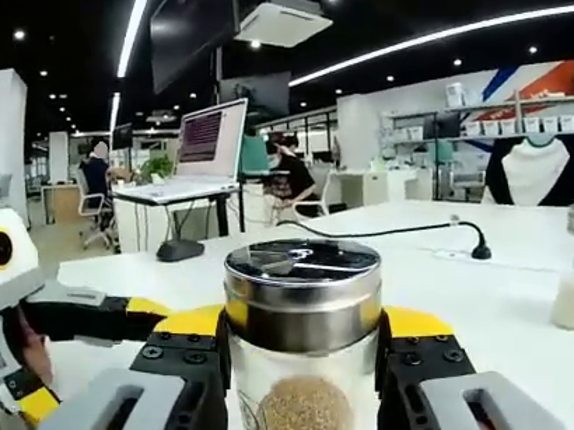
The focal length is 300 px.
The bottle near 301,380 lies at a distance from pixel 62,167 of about 705 cm.
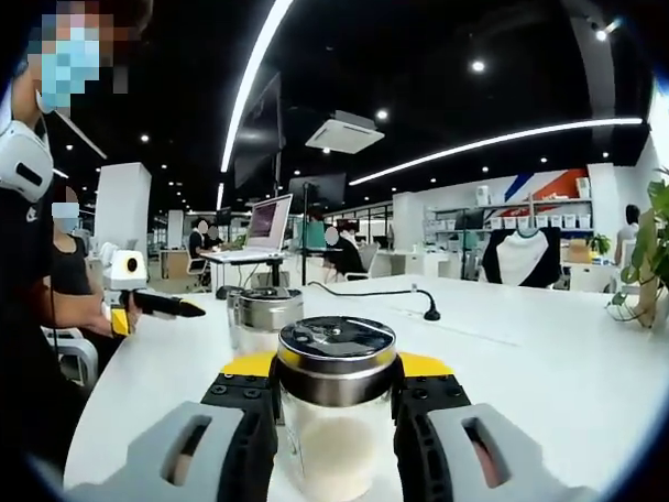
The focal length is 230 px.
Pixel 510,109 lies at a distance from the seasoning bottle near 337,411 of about 394 cm.
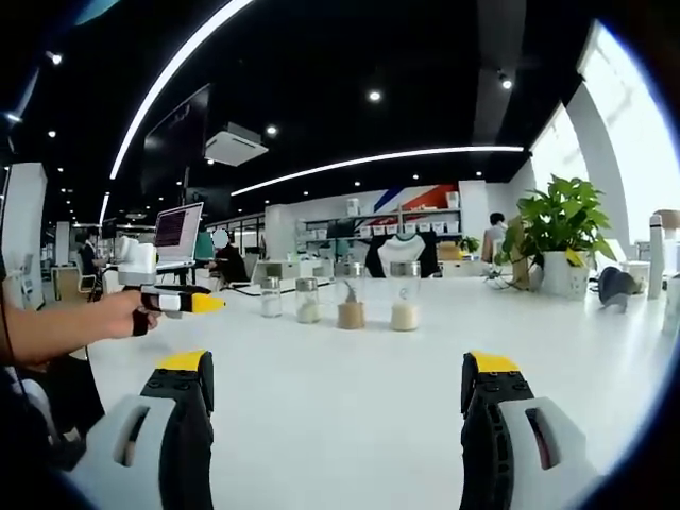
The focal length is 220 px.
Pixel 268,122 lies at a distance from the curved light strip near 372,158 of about 192 cm.
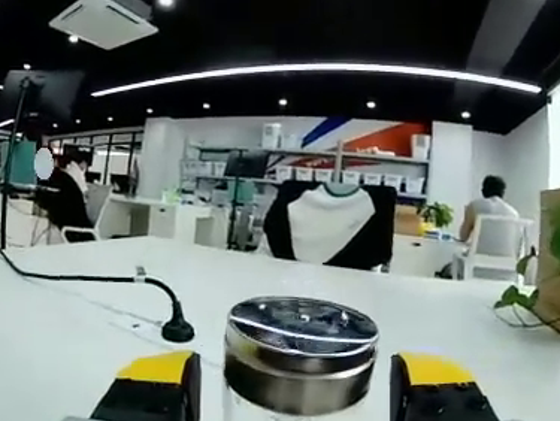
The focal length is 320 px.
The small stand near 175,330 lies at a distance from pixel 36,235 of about 196 cm.
